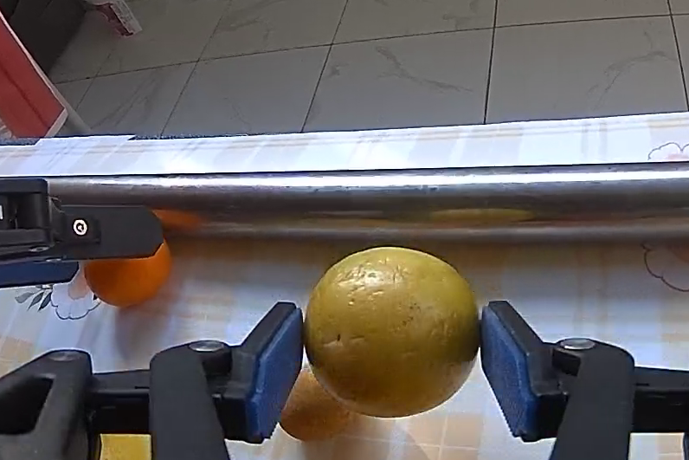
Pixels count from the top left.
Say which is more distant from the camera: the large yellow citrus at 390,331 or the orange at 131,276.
The orange
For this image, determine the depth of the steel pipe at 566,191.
21.0 cm
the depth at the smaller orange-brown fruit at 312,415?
19.4 cm
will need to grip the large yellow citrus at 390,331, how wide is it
3.4 cm
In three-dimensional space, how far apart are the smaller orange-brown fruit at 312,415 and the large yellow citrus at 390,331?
9.8 cm
